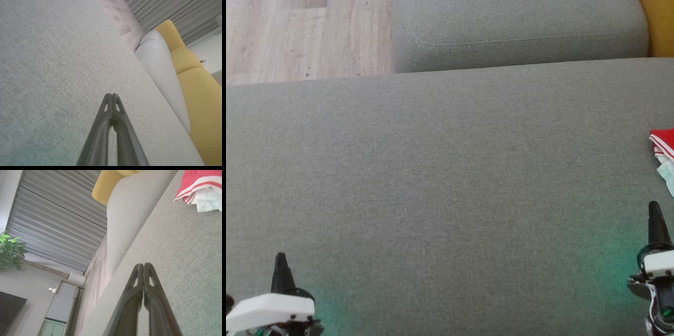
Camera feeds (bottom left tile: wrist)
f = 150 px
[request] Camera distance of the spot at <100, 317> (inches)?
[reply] 15.3 inches.
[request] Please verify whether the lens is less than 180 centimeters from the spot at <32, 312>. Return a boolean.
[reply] False
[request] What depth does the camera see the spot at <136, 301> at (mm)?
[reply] 71 millimeters.
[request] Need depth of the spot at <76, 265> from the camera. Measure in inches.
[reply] 167.8 inches.
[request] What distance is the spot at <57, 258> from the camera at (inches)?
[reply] 164.1 inches.
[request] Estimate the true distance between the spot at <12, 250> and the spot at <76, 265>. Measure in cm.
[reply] 146.3 centimeters.
